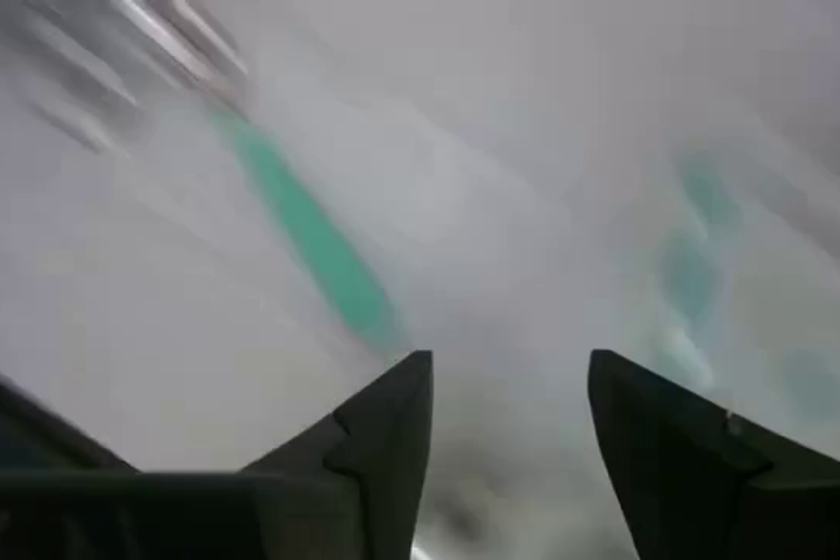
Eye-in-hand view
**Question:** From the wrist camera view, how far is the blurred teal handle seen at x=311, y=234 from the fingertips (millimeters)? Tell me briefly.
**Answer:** That's about 146 mm.

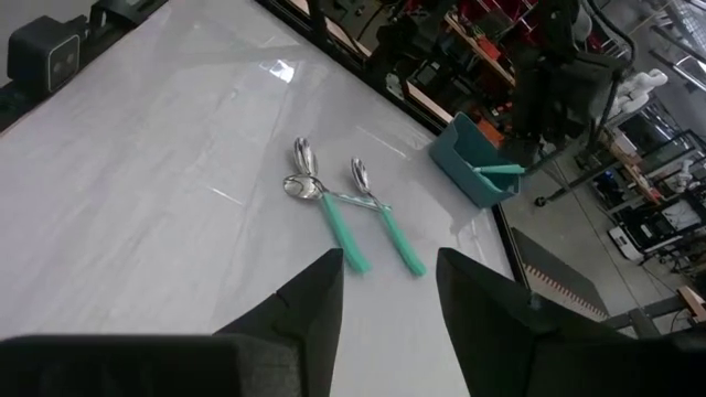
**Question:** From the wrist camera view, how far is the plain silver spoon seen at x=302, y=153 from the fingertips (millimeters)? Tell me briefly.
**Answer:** That's about 356 mm.

